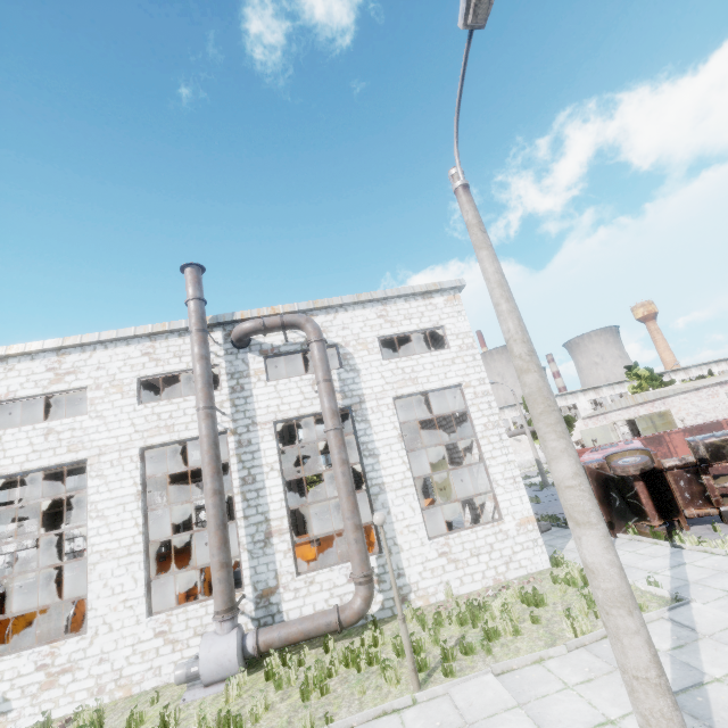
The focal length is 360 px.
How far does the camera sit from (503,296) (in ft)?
18.2

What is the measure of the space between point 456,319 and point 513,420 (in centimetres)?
6505

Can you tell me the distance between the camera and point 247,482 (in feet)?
40.7

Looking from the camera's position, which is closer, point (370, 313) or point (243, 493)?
point (243, 493)

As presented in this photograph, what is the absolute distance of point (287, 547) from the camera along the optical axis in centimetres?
1191

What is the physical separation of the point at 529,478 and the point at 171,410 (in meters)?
40.4

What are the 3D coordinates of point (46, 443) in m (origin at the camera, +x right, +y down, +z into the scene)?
(-10.62, 2.64, 12.16)

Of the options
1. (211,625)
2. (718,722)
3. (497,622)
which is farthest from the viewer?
(211,625)

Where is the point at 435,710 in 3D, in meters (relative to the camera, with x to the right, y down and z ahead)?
(1.32, 6.42, 6.74)

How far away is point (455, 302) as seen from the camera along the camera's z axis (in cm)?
1553

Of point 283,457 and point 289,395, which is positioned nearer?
point 289,395

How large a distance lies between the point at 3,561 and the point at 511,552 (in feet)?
205

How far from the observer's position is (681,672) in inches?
243

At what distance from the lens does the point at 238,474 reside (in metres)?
12.5

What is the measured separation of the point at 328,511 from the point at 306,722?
6051 cm

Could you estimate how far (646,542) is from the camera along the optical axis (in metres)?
12.8

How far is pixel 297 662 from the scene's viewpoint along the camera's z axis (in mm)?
9523

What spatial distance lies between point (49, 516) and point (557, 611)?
3351 centimetres

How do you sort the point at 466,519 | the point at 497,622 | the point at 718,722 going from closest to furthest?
the point at 718,722 → the point at 497,622 → the point at 466,519

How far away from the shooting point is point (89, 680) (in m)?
10.3

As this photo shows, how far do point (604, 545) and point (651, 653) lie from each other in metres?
1.14

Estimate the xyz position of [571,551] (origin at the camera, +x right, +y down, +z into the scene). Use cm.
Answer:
(783, 706, 1373)

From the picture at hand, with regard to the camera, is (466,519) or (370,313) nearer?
(370,313)
